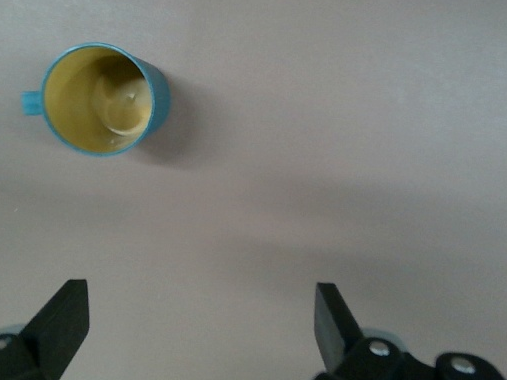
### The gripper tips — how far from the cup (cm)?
25.7

